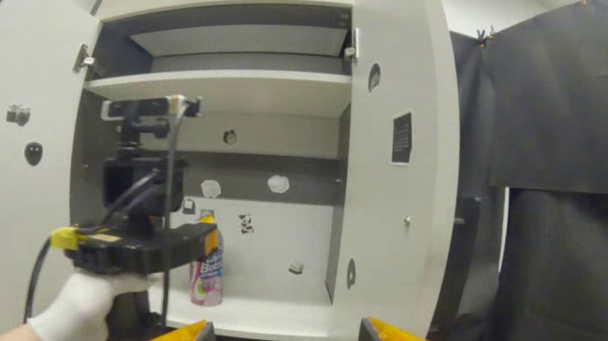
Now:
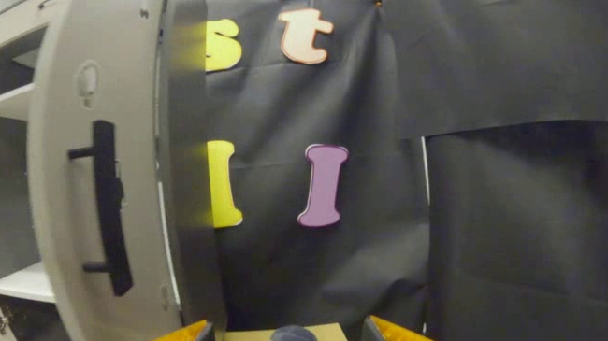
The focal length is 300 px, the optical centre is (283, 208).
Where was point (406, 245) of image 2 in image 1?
[477, 282]
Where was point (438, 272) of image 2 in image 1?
[507, 310]
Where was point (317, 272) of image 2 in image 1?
hidden
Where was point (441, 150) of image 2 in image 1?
[529, 202]
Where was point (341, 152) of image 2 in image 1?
hidden
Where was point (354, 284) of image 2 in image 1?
hidden
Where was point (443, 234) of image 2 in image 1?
[517, 276]
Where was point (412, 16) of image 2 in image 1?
[519, 68]
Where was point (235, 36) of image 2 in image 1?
hidden
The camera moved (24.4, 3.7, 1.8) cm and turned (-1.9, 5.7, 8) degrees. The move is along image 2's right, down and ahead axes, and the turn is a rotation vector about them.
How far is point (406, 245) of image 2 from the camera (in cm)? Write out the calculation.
Match in image 1: (477, 282)
Lens distortion: too large to triangulate
Depth by eye ≈ 101.2 cm
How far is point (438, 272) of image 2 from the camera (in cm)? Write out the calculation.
Match in image 1: (507, 310)
Lens distortion: too large to triangulate
Depth by eye ≈ 85.5 cm
